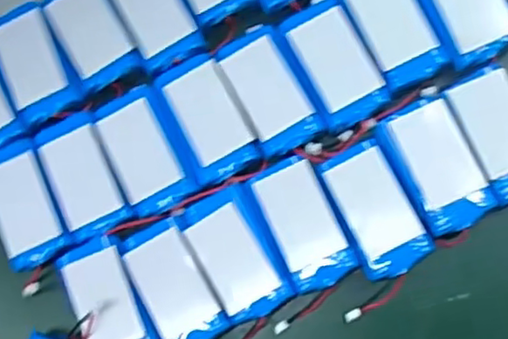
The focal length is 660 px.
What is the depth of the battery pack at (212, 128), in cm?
35.2
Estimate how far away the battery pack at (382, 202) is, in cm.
33.9
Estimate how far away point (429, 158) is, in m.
0.332
